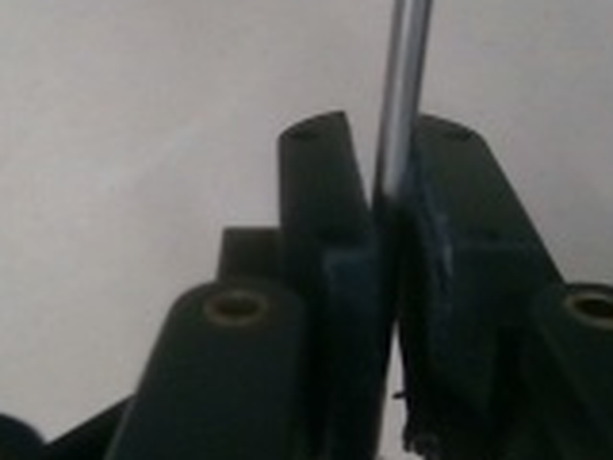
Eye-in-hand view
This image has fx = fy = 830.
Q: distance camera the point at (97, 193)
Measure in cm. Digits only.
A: 18.0
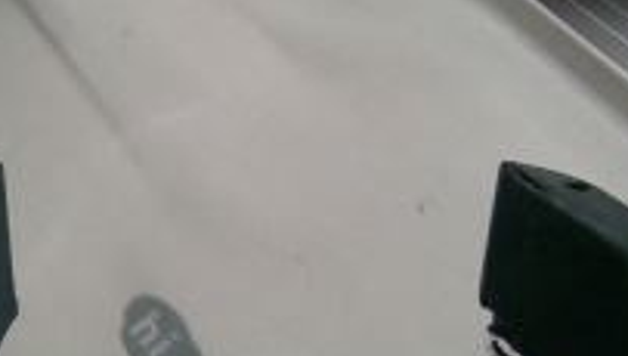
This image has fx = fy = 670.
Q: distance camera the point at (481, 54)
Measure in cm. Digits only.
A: 26.5
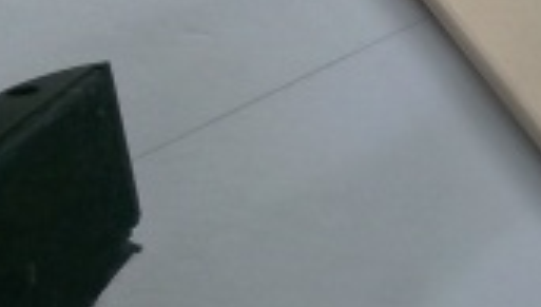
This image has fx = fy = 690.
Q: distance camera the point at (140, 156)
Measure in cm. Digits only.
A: 19.1
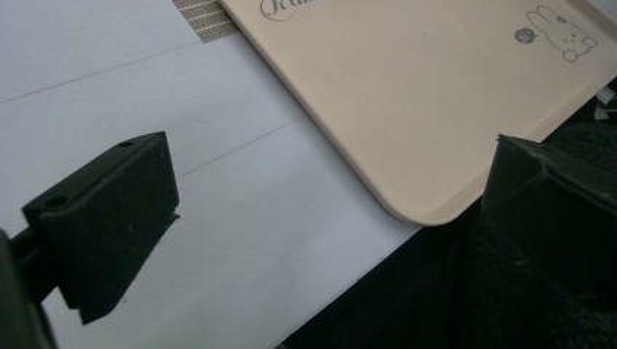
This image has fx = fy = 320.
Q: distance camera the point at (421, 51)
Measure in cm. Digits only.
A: 27.4
